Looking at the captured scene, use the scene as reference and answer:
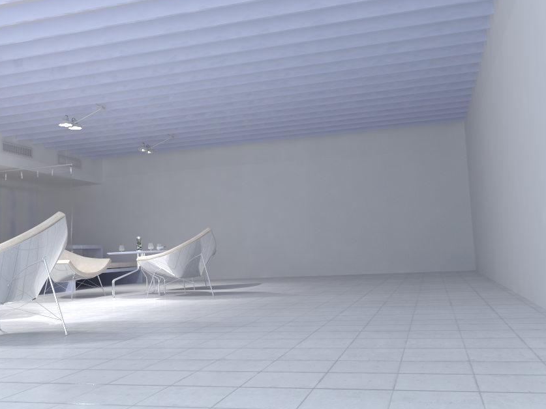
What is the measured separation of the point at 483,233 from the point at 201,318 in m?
5.00

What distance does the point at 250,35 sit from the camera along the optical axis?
5338 millimetres

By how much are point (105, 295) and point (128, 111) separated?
2537 mm

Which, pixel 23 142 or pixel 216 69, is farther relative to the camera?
pixel 23 142

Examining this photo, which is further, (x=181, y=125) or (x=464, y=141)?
(x=464, y=141)

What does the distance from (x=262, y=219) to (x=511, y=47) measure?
6875 mm

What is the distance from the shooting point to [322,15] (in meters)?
5.17

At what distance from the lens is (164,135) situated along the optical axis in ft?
32.0

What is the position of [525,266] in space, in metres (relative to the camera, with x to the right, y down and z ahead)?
(1.91, 0.47, 4.42)

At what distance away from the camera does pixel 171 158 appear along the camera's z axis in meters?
11.3

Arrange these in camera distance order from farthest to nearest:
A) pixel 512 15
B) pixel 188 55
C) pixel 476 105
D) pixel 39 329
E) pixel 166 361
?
pixel 476 105 > pixel 188 55 > pixel 512 15 > pixel 39 329 > pixel 166 361

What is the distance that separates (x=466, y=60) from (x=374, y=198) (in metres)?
4.05

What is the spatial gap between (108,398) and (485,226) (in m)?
6.51

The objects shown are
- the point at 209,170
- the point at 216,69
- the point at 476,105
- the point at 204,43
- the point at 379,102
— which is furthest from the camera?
the point at 209,170

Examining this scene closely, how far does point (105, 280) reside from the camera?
11073mm

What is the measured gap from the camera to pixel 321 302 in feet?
16.2

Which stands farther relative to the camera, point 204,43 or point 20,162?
point 20,162

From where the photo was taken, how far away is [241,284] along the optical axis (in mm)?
8437

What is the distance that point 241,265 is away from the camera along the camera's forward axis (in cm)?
1081

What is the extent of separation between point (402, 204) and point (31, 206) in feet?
20.3

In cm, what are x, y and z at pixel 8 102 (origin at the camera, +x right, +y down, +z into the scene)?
(-336, -129, 727)

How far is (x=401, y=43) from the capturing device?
6.02 m

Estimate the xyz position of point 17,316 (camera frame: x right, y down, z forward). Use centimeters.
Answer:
(-217, 96, 488)
